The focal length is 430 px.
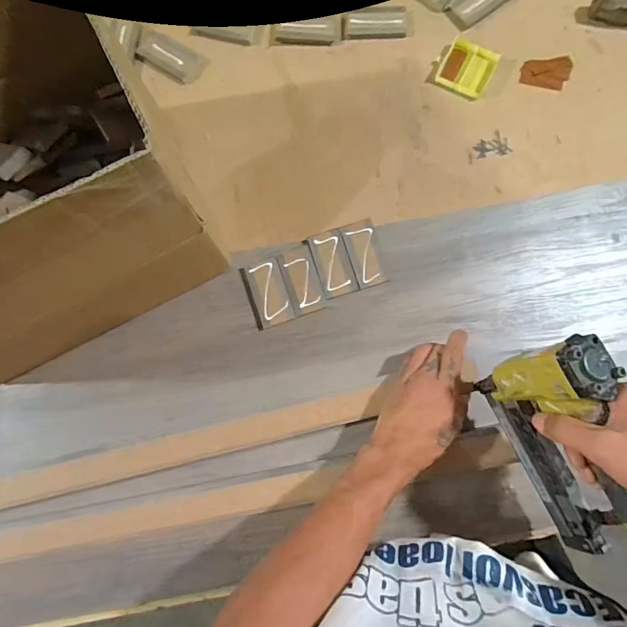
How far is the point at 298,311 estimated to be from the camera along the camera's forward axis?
50.7cm

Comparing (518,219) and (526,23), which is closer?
(518,219)

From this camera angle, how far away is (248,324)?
0.512 m

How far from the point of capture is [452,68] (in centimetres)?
57.0

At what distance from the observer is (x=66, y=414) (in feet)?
1.638

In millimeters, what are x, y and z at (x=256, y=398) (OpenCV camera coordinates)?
(-65, 96, 493)

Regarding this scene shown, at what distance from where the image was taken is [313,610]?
0.322 m

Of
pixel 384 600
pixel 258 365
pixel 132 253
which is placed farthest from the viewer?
pixel 258 365

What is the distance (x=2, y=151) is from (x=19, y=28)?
0.123 meters

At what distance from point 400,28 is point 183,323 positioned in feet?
1.586

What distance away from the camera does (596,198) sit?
1.758ft

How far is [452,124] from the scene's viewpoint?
0.563m

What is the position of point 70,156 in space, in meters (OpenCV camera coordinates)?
(-0.285, -0.184, 0.510)

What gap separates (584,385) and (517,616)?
17.2 cm

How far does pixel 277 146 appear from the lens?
1.820ft

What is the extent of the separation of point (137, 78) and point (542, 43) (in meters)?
0.526

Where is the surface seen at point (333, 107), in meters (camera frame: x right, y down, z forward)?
(0.026, -0.271, 0.573)

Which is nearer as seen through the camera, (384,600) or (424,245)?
(384,600)

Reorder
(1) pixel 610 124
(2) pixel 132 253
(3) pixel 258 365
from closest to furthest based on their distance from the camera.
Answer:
(2) pixel 132 253
(3) pixel 258 365
(1) pixel 610 124

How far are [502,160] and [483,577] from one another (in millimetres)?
468

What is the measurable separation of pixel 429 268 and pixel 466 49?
0.305 metres

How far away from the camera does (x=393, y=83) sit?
579 millimetres

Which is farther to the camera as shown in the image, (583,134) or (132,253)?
(583,134)
